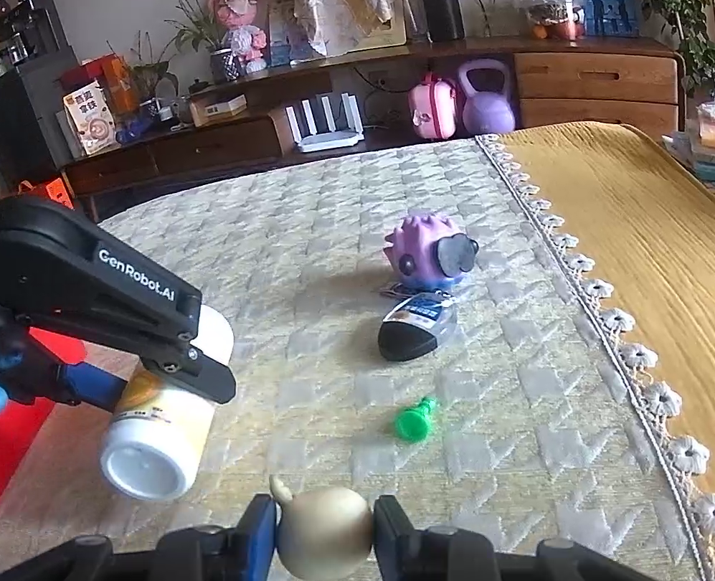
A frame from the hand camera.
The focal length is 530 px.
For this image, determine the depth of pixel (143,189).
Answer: 242.9 centimetres
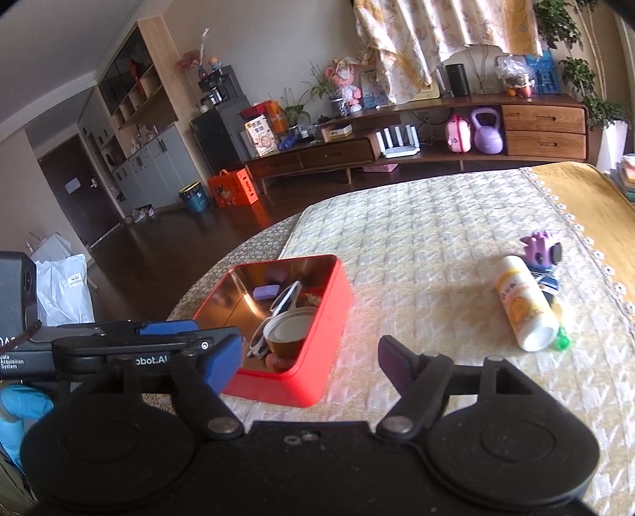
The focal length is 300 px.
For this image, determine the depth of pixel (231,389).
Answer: 30.9 centimetres
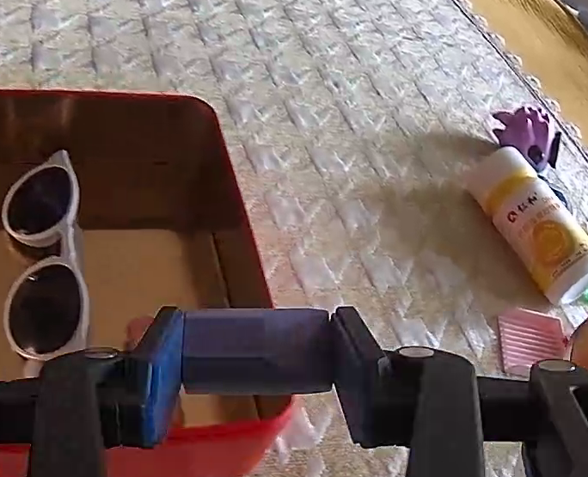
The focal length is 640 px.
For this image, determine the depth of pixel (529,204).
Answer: 39.3 centimetres
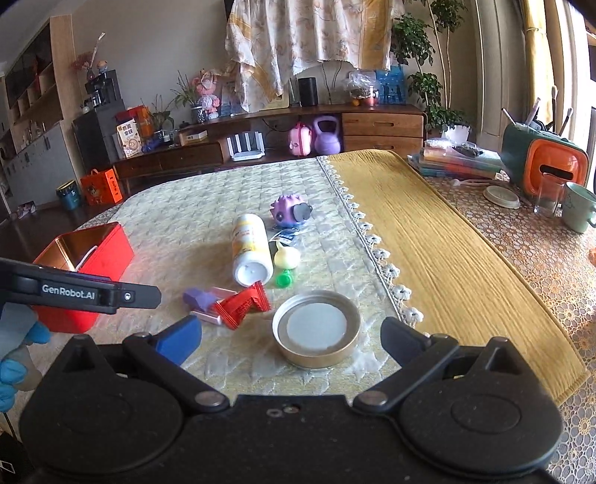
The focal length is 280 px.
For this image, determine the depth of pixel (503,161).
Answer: 46.7 centimetres
